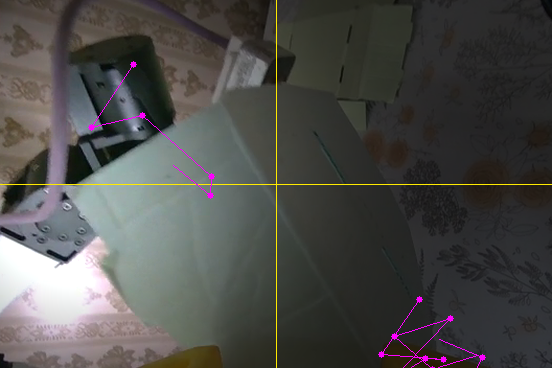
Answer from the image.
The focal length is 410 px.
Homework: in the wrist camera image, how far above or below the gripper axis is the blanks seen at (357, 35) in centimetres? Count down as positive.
-5.3

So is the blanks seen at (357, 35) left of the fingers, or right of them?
right

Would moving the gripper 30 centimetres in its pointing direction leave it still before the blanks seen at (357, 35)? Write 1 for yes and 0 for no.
1

